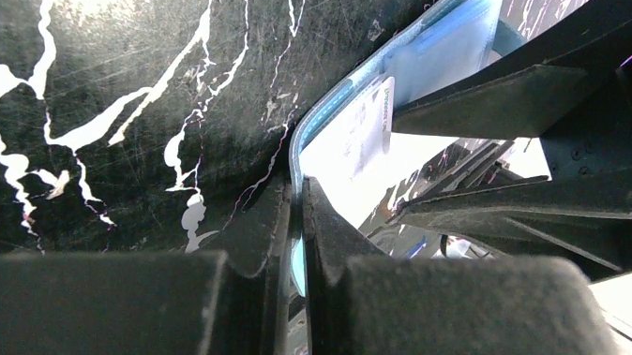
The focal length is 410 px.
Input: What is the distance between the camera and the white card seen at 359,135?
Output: 167 mm
